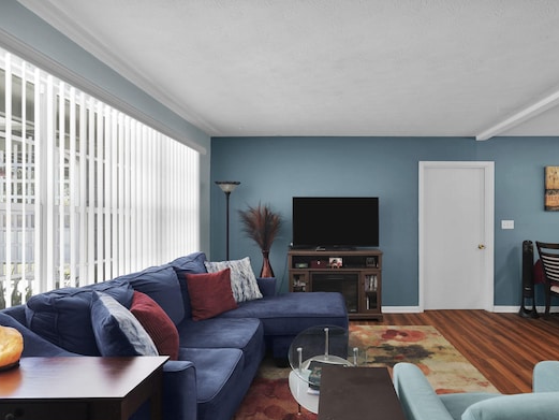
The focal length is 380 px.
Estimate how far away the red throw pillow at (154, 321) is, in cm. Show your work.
Edge pixels: (134, 291), (178, 357)
Physical span ≈ 43.7 cm
Span in pixels = sqrt((178 - 134)^2 + (357 - 291)^2) = 79 px
Distance = focal length * physical span / span in pixels = 380 * 43.7 / 79 = 210.2 cm
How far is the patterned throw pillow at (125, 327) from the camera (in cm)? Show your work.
Edge pixels: (96, 344), (155, 344)
Physical span ≈ 26.9 cm
Span in pixels = 155 - 96 = 59 px
Distance = focal length * physical span / span in pixels = 380 * 26.9 / 59 = 173.3 cm
